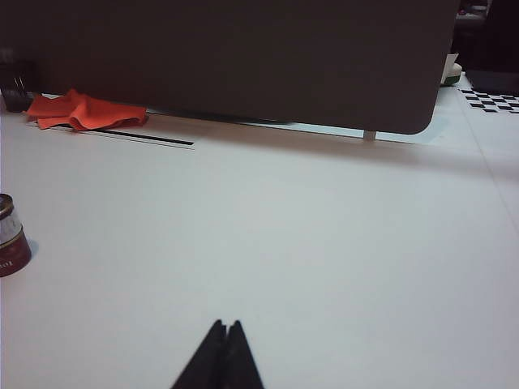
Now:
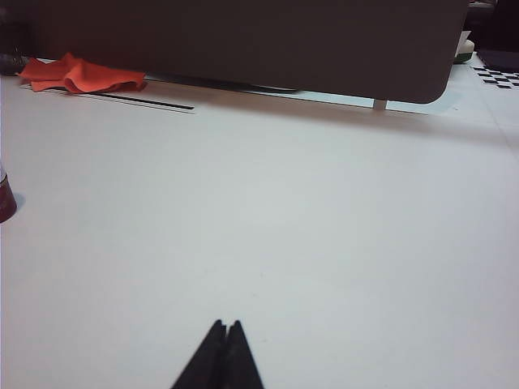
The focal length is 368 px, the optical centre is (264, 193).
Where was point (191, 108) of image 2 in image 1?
[191, 143]
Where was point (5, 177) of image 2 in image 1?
[21, 228]
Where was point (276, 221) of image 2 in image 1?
[271, 262]
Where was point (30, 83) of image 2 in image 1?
[36, 121]
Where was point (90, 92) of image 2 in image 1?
[94, 129]
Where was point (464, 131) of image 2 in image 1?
[450, 161]
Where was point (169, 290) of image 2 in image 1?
[174, 336]
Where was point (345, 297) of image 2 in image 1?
[335, 339]
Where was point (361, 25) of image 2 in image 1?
[349, 64]
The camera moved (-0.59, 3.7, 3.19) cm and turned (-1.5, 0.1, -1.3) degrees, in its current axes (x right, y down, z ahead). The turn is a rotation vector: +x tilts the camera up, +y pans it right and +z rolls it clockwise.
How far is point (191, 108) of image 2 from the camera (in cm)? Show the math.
Match in image 1: (191, 143)
Lens distortion: small
Without the rotation = (191, 143) rotated by (1.5, -0.1, 1.3) degrees = (191, 131)
Shift in y = 131 - 108 = 23 px
Pixels from centre = 131 - 193 = -62 px
Depth = (focal length × move down - pixels from centre × move ahead) / shift = (368 × 3.7 - (-62) × 3.19) / 23 = (1361.6 - (-197.78)) / 23 = 1559.38 / 23 = 67.8 cm
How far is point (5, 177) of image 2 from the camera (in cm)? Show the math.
Match in image 1: (21, 228)
Lens distortion: small
Without the rotation = (21, 228) rotated by (1.5, -0.1, 1.3) degrees = (20, 213)
Shift in y = 213 - 177 = 36 px
Pixels from centre = 213 - 193 = 20 px
Depth = (focal length × move down - pixels from centre × move ahead) / shift = (368 × 3.7 - 20 × 3.19) / 36 = (1361.6 - 63.8) / 36 = 1297.8 / 36 = 36.0 cm
